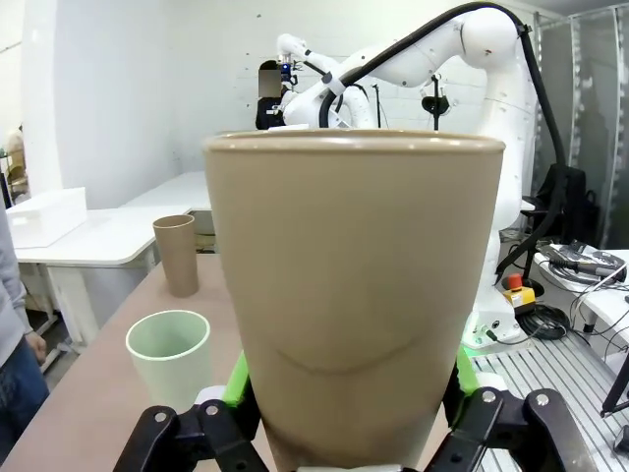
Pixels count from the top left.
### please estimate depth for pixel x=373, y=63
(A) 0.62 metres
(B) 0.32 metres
(A) 0.62 metres

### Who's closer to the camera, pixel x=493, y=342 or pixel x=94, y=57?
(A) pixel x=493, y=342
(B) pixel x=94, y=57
(A) pixel x=493, y=342

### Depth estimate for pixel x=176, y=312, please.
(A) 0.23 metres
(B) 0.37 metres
(B) 0.37 metres

